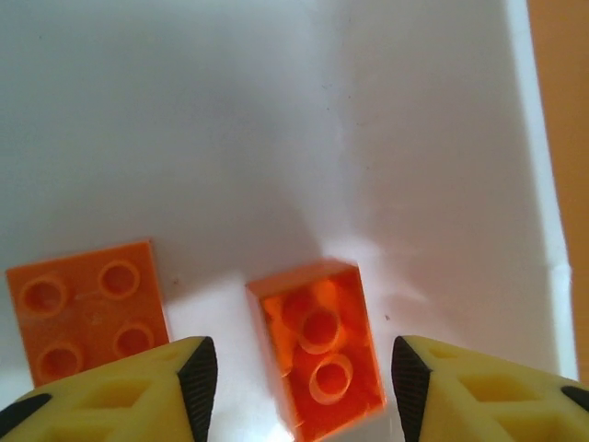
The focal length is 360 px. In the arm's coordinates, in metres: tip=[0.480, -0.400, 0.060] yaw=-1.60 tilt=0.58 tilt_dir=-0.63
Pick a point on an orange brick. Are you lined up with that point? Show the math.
Orange brick: at (317, 354)
Going straight down, the gripper lands at: (295, 344)
Offset right in the picture ≈ 0.006 m
Offset up in the picture ≈ -0.004 m
Picture right, in the arm's axes = (cos(yaw), sin(yaw)) = (cos(-1.60), sin(-1.60)) = (-0.029, -1.000)
Picture up, in the arm's axes = (-sin(yaw), cos(yaw)) = (1.000, -0.029)
Move = offset right × picture right + offset up × picture up = 0.006 × (-0.029, -1.000) + (-0.004) × (1.000, -0.029) = (-0.004, -0.006) m
New position = tip + move = (0.480, -0.400) + (-0.004, -0.006) = (0.476, -0.406) m
Distance to move = √((-0.004)² + (-0.006)²) = 0.007 m
Lined up (within 0.02 m)? 0.007 < 0.02, so yes
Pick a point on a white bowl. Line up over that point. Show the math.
White bowl: at (277, 110)
Going straight down, the gripper lands at: (295, 344)
Offset right in the picture ≈ 0.001 m
Offset up in the picture ≈ 0.071 m
Picture right, in the arm's axes = (cos(yaw), sin(yaw)) = (cos(-1.60), sin(-1.60)) = (-0.029, -1.000)
Picture up, in the arm's axes = (-sin(yaw), cos(yaw)) = (1.000, -0.029)
Move = offset right × picture right + offset up × picture up = 0.001 × (-0.029, -1.000) + 0.071 × (1.000, -0.029) = (0.071, -0.003) m
New position = tip + move = (0.480, -0.400) + (0.071, -0.003) = (0.551, -0.403) m
Distance to move = √(0.071² + (-0.003)²) = 0.071 m
Lined up to begin with (within 0.02 m)? 0.071 ≥ 0.02, so no
